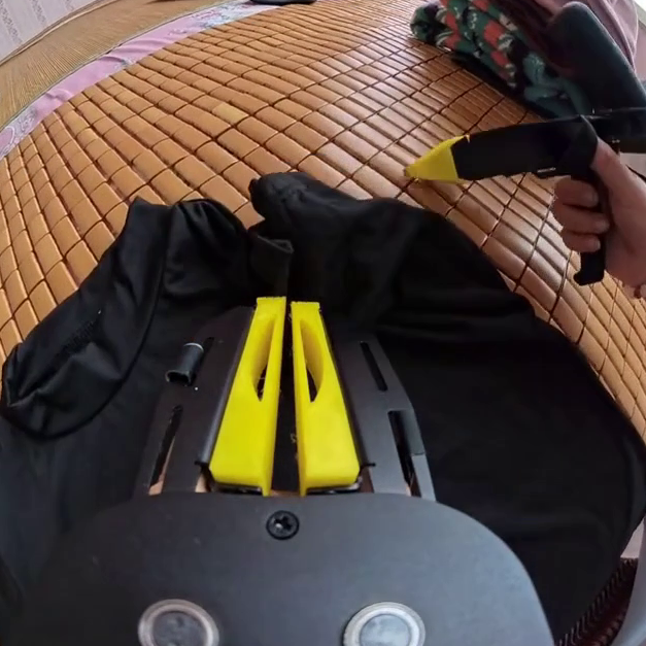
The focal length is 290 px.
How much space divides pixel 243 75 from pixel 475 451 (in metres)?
0.442

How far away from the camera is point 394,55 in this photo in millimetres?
313

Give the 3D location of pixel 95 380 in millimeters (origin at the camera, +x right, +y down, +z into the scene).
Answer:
(-147, 41, 152)

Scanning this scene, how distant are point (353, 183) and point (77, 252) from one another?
0.247m

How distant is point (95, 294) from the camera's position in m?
0.168

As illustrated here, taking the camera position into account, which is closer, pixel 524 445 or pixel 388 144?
pixel 524 445

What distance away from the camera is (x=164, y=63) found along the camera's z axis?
10.67 inches

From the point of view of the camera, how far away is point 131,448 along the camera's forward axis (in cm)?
15.2

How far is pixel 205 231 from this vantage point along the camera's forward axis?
189mm

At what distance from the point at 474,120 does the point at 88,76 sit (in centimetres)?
60.0

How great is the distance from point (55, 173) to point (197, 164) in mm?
186

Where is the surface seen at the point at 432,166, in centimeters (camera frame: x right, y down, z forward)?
(9.5, -12.9, 21.5)

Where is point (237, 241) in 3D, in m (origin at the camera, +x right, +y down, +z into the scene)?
(-0.059, -0.056, 0.189)

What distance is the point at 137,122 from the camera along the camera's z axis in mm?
232

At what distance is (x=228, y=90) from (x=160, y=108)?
0.083m

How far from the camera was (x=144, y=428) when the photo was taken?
15.7cm

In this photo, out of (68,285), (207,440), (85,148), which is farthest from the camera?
(85,148)

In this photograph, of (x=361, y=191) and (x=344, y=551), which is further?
(x=361, y=191)

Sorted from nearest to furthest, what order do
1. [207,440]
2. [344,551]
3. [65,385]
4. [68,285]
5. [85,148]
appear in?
[344,551] → [207,440] → [65,385] → [68,285] → [85,148]

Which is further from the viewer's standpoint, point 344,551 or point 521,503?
point 521,503

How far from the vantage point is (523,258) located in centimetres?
22.6

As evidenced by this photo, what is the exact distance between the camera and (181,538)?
1.69 inches

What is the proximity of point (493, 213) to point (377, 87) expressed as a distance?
0.210m
